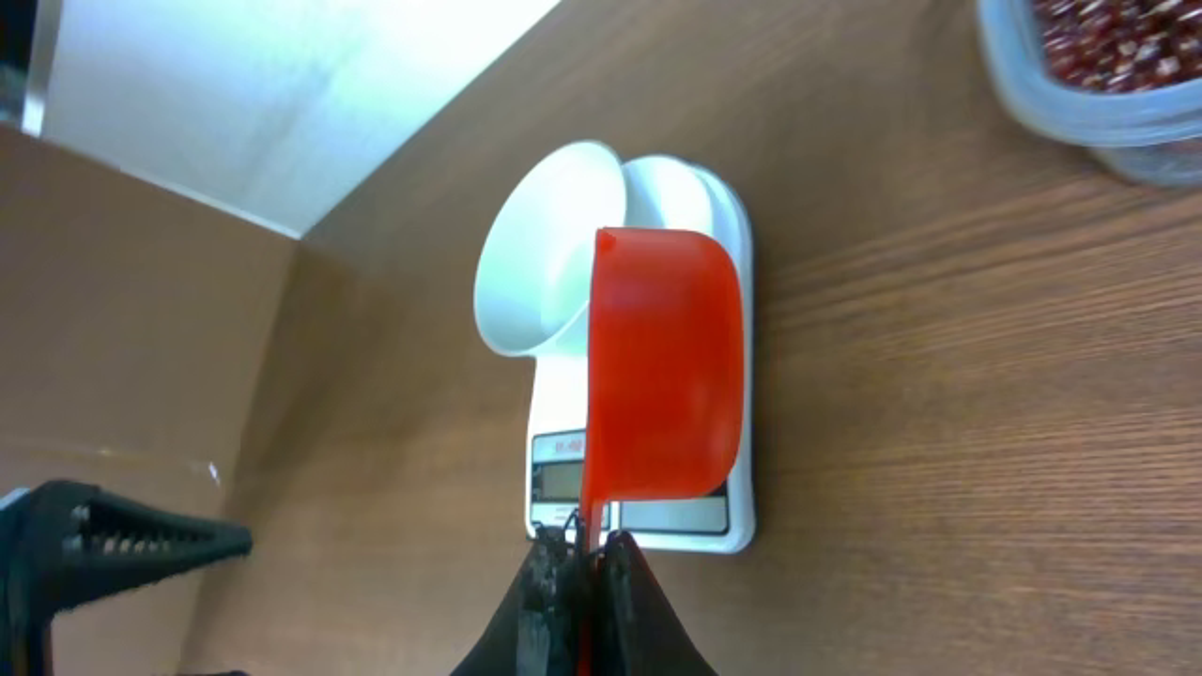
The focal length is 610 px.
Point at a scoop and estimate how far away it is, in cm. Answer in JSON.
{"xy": [665, 303], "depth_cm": 10.2}
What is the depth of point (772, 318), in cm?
30.7
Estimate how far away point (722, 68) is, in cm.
39.6
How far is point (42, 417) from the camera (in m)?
0.777
